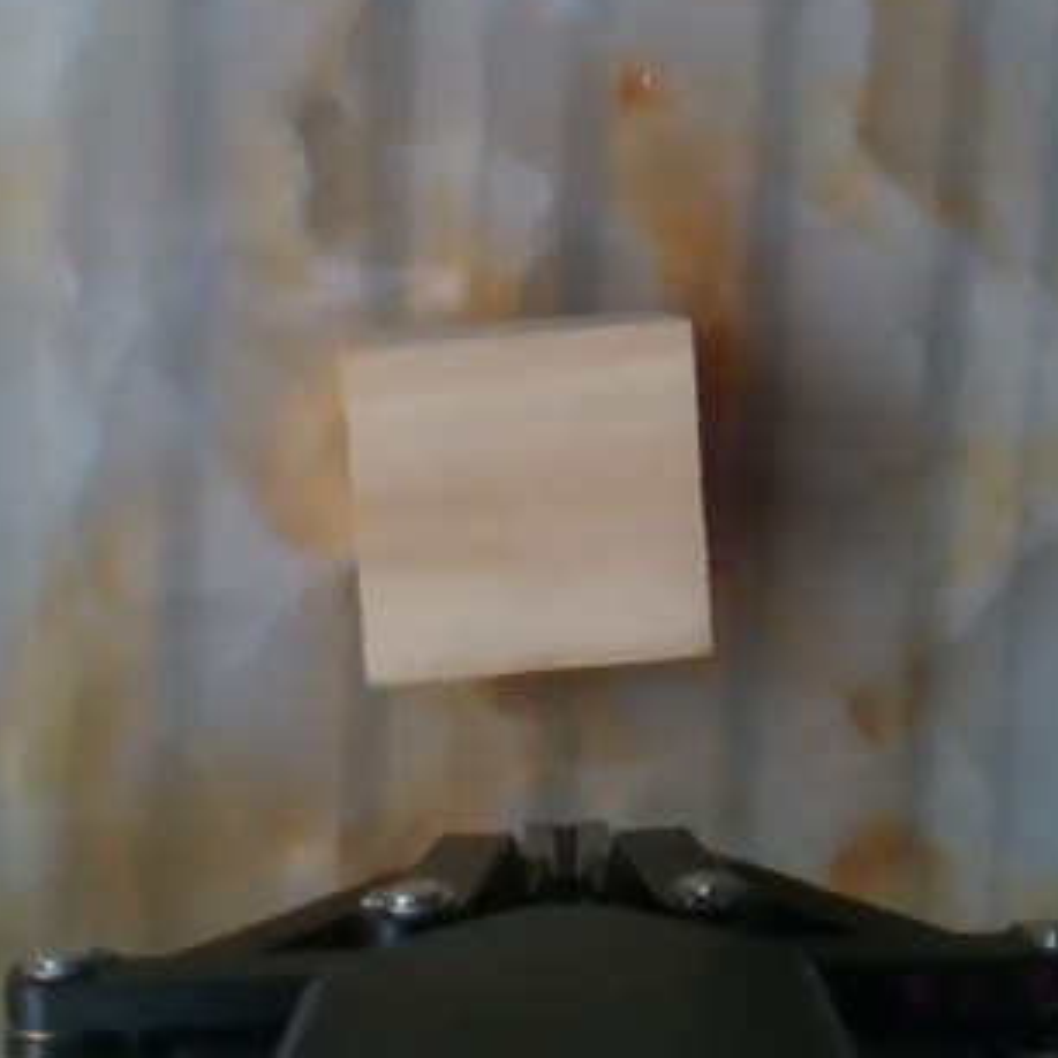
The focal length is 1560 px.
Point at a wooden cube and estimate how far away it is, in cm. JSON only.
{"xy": [523, 420], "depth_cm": 26.3}
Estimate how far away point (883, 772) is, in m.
0.339
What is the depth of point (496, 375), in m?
0.263
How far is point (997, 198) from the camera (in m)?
0.327
